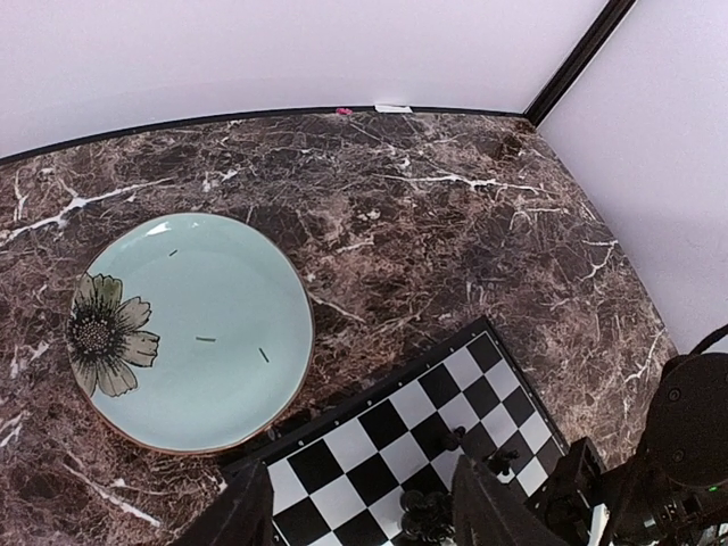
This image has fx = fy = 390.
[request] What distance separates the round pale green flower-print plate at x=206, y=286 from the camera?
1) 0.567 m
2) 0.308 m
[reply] 2) 0.308 m
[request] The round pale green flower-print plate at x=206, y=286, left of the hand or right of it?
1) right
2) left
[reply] 2) left
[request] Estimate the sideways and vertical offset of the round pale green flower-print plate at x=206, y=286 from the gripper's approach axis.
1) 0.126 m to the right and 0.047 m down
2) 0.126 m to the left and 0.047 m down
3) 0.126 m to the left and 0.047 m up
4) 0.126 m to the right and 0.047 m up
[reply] 2) 0.126 m to the left and 0.047 m down
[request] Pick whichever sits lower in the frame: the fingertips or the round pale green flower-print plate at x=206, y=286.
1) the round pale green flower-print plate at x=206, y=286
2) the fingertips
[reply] 2) the fingertips
